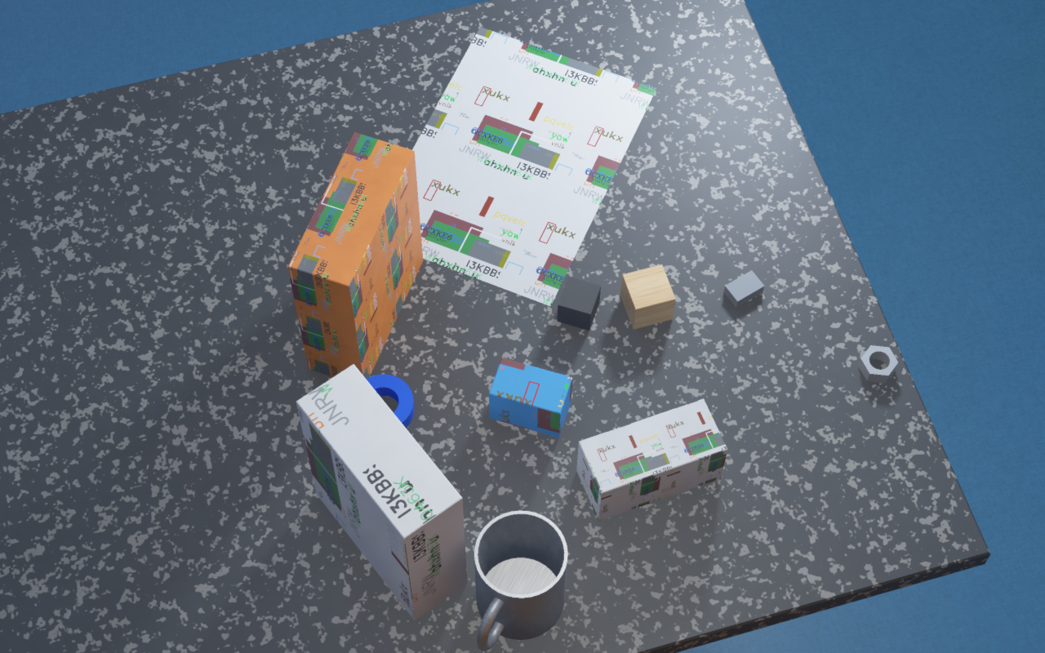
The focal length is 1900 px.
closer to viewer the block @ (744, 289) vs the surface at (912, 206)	the block @ (744, 289)
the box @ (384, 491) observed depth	162 cm
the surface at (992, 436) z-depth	288 cm
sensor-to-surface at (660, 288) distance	190 cm
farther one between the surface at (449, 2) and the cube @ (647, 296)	the surface at (449, 2)
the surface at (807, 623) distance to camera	273 cm
